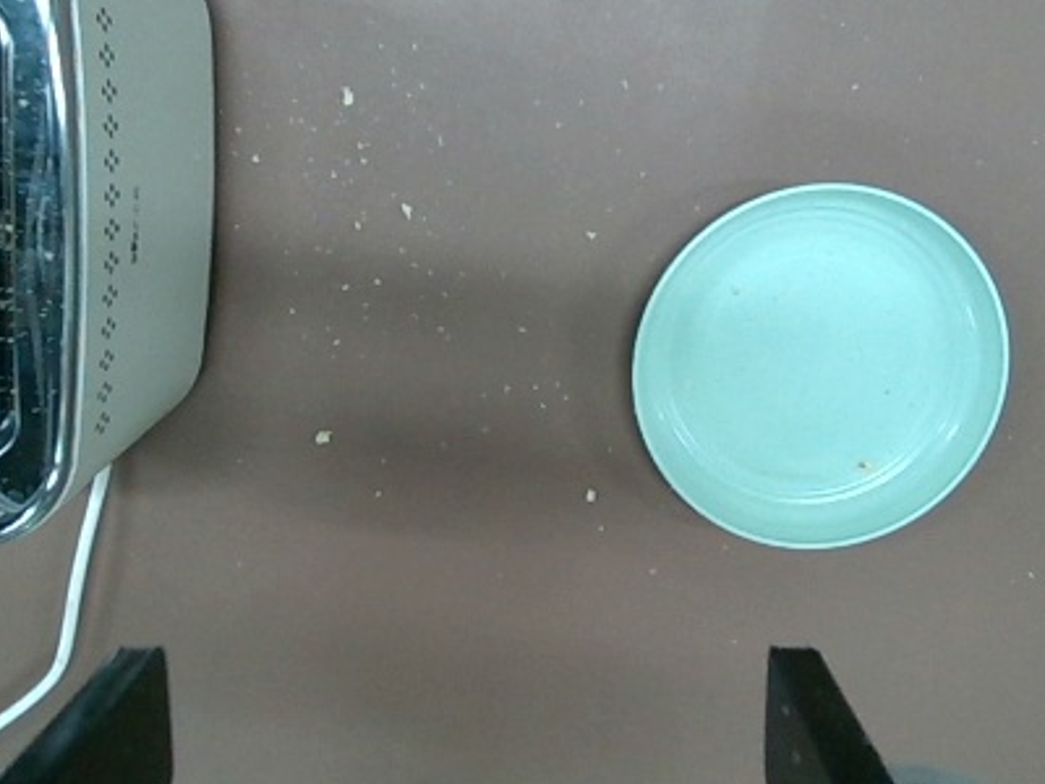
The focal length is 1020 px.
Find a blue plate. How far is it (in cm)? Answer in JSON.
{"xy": [821, 359], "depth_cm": 55.1}
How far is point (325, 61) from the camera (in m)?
0.52
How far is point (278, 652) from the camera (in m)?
0.58
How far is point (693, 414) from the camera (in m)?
0.55
